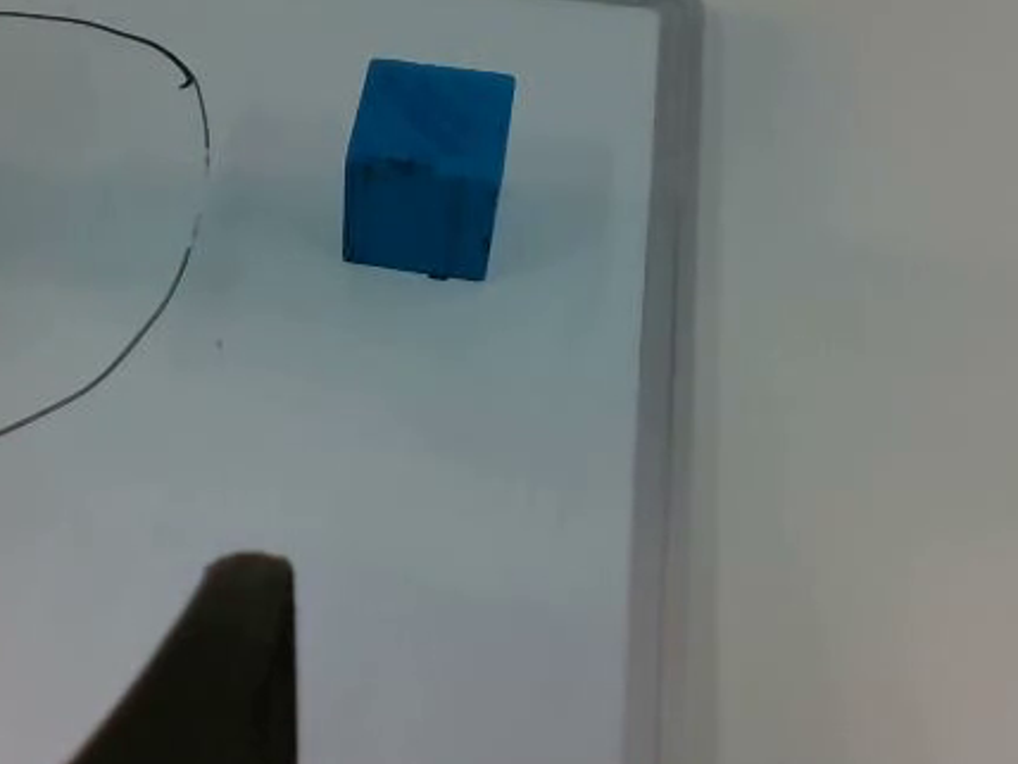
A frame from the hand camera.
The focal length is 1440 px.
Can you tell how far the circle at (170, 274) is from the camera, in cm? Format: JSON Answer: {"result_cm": 49.4}
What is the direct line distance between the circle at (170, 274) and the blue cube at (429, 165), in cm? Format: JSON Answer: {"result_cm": 10.1}
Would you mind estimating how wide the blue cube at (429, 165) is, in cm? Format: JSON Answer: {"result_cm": 4.9}
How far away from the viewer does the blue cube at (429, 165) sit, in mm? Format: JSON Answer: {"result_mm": 455}
